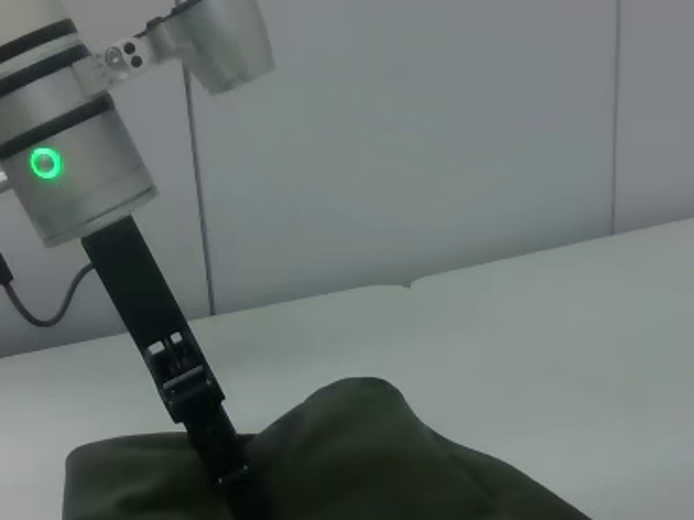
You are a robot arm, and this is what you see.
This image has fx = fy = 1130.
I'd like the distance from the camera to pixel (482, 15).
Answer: 0.940 m
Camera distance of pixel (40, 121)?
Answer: 0.468 m
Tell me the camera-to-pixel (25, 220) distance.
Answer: 0.837 m
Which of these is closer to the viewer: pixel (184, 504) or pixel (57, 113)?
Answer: pixel (57, 113)
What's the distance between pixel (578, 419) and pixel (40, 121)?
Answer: 0.354 m
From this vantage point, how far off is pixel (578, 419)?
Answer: 0.658 m
